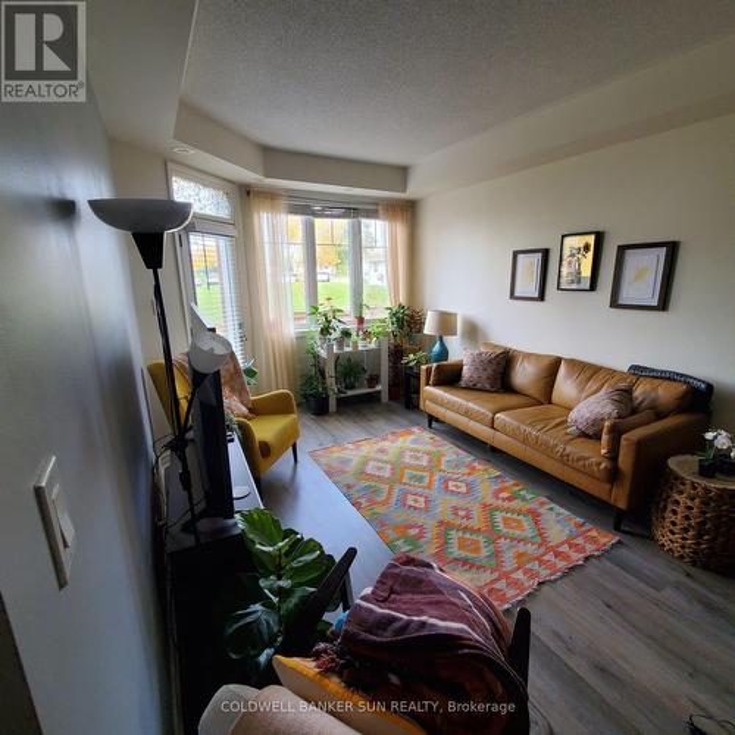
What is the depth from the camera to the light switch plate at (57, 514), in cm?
51.5
